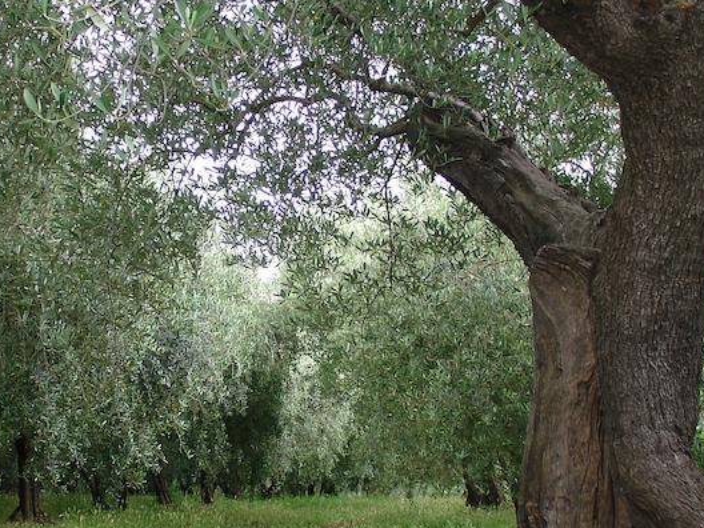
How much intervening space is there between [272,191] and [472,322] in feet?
34.0

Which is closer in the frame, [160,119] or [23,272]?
[160,119]

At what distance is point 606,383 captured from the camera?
7422 millimetres

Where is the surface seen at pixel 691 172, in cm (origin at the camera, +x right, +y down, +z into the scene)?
(226, -60, 725)

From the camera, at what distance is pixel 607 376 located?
741cm

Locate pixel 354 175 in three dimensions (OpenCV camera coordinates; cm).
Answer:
(1, -84, 993)

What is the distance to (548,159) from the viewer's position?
34.8 ft

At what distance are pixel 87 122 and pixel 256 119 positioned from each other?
300 centimetres

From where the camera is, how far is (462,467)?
2214 cm

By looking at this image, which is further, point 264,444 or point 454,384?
point 264,444

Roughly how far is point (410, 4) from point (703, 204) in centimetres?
262

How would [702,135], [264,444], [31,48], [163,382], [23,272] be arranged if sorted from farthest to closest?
[264,444] → [163,382] → [23,272] → [702,135] → [31,48]

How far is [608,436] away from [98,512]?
22.2 m

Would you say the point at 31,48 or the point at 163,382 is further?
the point at 163,382

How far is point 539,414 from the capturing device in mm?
8005

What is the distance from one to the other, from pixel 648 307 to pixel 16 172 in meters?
4.67

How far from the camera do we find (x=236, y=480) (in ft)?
127

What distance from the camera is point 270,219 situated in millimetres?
9818

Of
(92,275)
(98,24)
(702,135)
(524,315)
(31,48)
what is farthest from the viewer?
(524,315)

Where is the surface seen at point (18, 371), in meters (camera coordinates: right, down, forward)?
(-4.64, 1.49, 13.74)

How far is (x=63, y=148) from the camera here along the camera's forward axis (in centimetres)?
640

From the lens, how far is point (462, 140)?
8.72 metres

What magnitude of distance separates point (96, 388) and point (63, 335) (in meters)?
1.51
